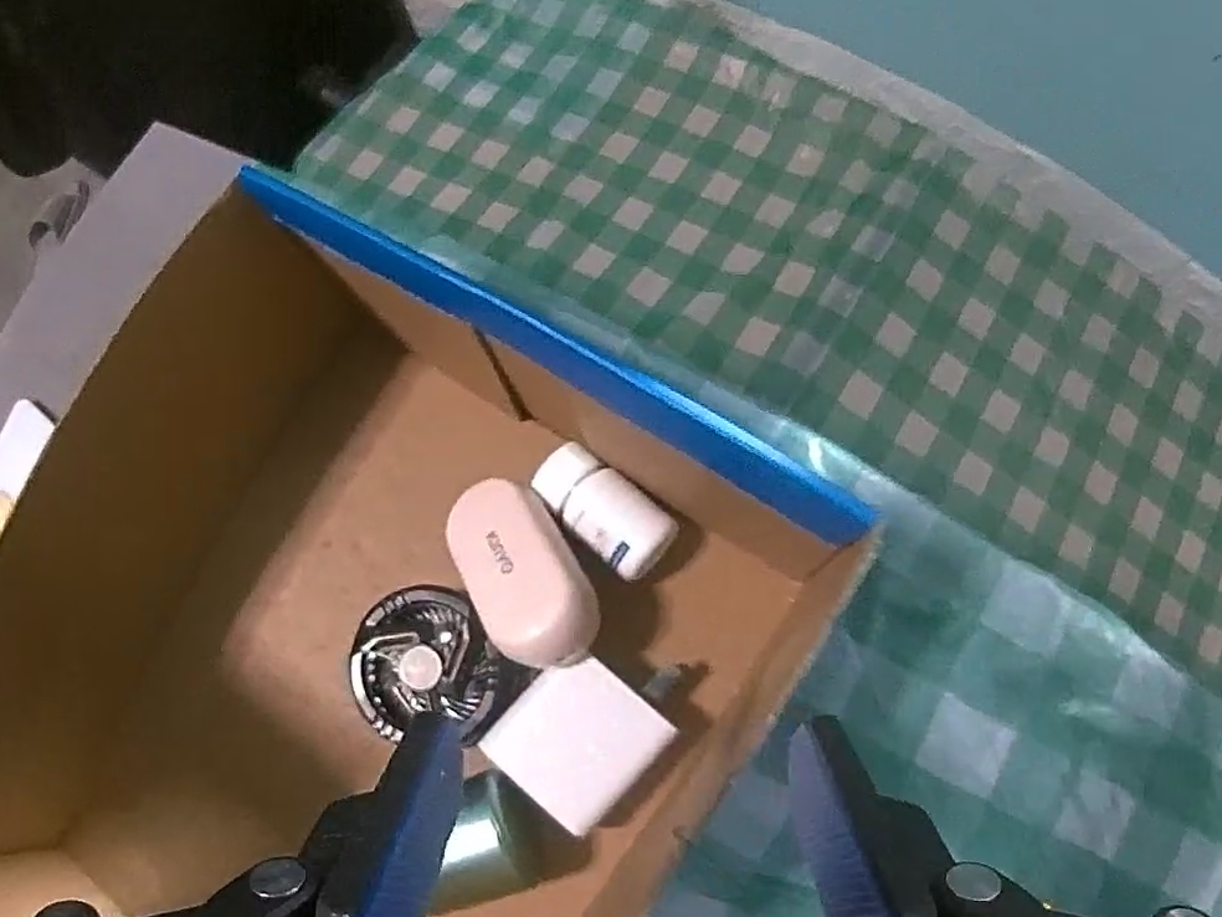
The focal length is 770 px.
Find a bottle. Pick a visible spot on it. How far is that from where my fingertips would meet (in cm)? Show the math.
Where the fingertips would meet: pixel (630, 751), depth ≈ 12.9 cm
Bottle: pixel (590, 496), depth ≈ 26.1 cm
Forward = object depth - fingertip depth = 26.1 - 12.9 = 13.2 cm
Right of the fingertips ≈ -1.3 cm
Down from the fingertips ≈ -5.1 cm
Distance = sqrt(forward^2 + right^2 + down^2) = sqrt(13.2^2 + (-1.3)^2 + (-5.1)^2) = 14.2 cm
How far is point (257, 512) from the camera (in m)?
0.297
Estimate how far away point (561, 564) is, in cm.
24.2
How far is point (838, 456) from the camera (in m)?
0.282
